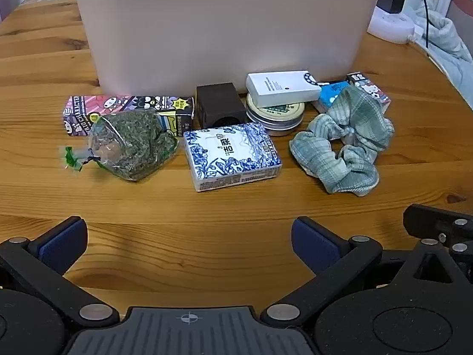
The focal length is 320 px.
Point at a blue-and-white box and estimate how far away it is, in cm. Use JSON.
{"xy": [231, 154], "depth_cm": 22.6}
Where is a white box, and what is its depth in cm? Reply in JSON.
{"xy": [282, 86], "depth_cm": 25.9}
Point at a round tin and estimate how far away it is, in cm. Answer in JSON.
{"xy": [276, 116], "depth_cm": 25.7}
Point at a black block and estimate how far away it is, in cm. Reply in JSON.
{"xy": [219, 110], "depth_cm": 24.6}
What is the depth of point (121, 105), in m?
0.26
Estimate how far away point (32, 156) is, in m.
0.26
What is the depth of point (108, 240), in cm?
20.2
